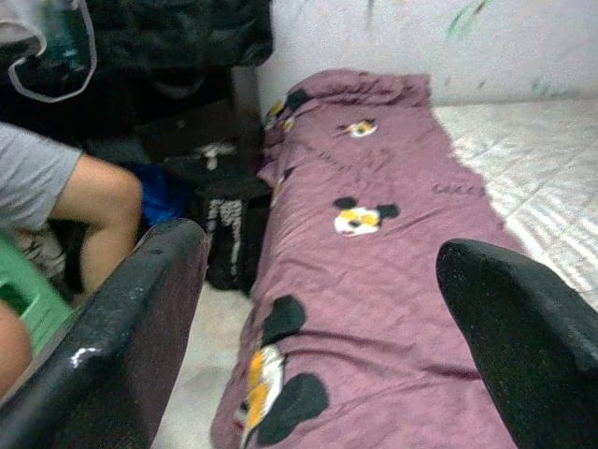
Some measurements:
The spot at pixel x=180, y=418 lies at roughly 870mm from the camera.
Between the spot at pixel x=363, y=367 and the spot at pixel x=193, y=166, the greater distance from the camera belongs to the spot at pixel x=193, y=166.
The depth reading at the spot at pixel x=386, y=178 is 879mm.
